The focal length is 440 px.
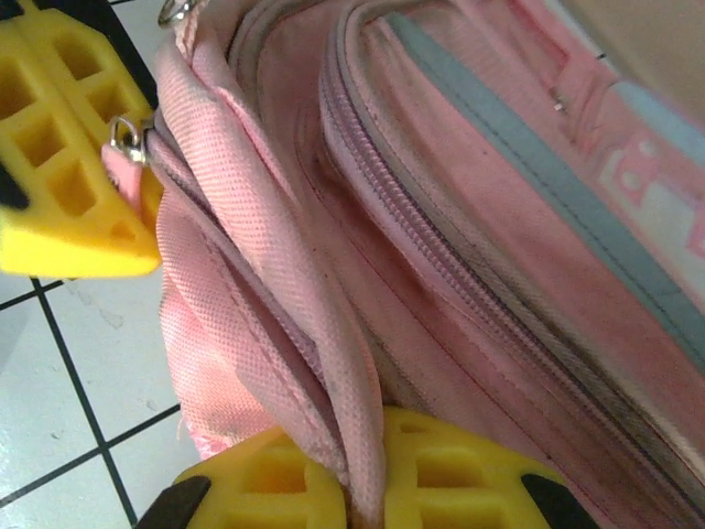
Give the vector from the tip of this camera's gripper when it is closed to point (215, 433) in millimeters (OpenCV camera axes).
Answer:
(-32, 1, 1)

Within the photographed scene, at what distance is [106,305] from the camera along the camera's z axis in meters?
0.258

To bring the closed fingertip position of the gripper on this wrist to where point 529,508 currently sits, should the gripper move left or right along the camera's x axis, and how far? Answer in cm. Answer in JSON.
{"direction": "right", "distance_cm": 2.0}

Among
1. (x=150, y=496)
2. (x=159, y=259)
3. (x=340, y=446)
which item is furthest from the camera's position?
(x=150, y=496)

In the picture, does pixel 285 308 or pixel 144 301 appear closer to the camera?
pixel 285 308

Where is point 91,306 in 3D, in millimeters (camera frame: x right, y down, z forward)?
(-154, 22, 256)

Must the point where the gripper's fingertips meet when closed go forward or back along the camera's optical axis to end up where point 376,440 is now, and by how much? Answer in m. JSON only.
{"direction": "back", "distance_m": 0.029}

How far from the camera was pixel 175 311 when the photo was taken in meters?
0.093

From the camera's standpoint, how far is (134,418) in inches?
9.47

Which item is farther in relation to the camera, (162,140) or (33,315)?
(33,315)

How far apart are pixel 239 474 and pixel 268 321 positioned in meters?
0.025

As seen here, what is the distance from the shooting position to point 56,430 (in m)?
0.232

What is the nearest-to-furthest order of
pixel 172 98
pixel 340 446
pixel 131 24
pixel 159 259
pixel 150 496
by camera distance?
1. pixel 340 446
2. pixel 172 98
3. pixel 159 259
4. pixel 150 496
5. pixel 131 24

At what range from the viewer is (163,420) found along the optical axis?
24.3 cm

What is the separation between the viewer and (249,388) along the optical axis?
7.3cm

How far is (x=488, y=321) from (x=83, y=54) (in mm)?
124

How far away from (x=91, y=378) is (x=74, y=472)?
4.8cm

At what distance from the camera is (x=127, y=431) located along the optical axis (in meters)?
0.238

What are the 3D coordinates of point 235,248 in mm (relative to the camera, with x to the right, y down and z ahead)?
(-22, -4, 83)

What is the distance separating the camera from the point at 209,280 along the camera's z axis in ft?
0.269

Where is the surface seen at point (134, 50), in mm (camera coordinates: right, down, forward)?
(-59, -59, 117)

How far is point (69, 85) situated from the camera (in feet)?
0.334

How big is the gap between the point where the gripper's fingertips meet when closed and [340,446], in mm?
28

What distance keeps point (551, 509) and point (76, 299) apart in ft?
0.908

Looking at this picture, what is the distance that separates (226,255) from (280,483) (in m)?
0.042

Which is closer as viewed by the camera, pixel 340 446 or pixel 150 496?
pixel 340 446

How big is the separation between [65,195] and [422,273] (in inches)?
3.55
